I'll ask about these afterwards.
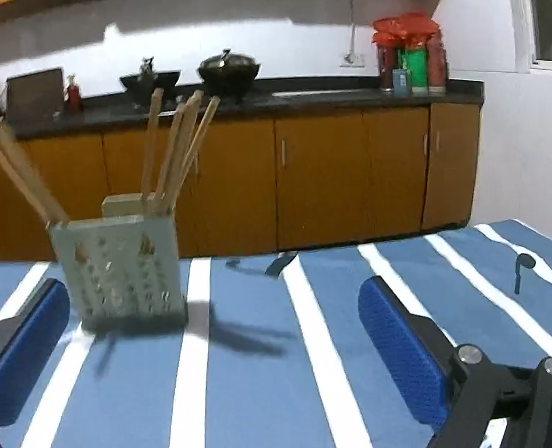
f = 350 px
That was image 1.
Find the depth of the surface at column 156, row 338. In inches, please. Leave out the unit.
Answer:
14.6
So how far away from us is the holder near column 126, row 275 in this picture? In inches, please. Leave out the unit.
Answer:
13.8
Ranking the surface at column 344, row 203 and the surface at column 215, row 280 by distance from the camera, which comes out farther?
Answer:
surface at column 344, row 203
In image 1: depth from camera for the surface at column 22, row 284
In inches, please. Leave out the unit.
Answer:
17.0
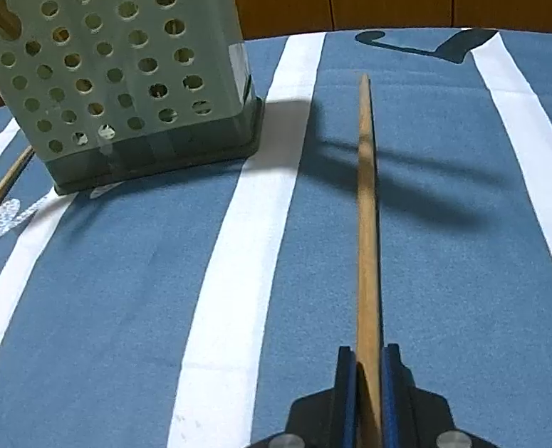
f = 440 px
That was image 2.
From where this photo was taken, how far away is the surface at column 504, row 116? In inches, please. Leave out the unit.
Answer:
8.2
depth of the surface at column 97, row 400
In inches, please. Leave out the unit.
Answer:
5.7
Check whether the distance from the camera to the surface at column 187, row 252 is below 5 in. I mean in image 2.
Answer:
nope
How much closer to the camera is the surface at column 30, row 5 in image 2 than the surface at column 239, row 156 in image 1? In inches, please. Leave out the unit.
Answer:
53.9
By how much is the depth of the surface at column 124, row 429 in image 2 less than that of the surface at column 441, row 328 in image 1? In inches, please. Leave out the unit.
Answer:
9.5
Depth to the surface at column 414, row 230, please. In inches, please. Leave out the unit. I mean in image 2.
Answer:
6.5
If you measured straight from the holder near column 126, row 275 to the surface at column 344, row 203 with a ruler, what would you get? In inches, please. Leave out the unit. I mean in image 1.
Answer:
57.4
